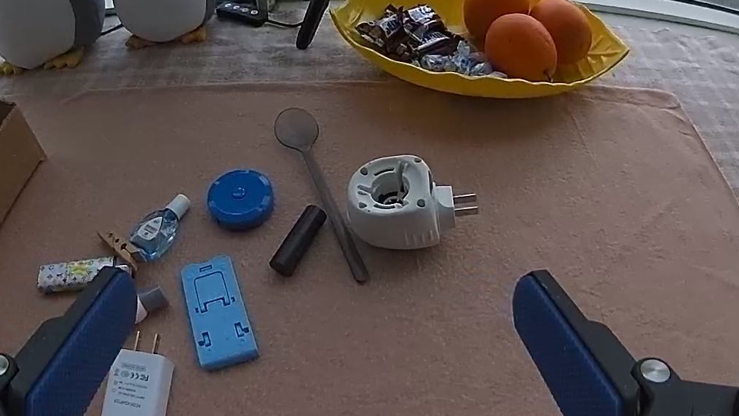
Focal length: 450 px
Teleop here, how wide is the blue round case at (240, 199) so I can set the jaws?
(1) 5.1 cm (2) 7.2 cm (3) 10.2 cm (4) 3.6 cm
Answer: (1)
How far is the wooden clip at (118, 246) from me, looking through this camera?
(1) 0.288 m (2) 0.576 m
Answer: (1)
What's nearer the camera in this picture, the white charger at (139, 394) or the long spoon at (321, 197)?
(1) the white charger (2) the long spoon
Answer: (1)
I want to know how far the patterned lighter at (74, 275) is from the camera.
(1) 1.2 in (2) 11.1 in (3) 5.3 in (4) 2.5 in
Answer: (2)
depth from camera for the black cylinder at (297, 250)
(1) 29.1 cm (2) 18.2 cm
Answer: (1)
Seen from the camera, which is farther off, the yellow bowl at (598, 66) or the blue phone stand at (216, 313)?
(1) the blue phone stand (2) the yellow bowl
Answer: (2)
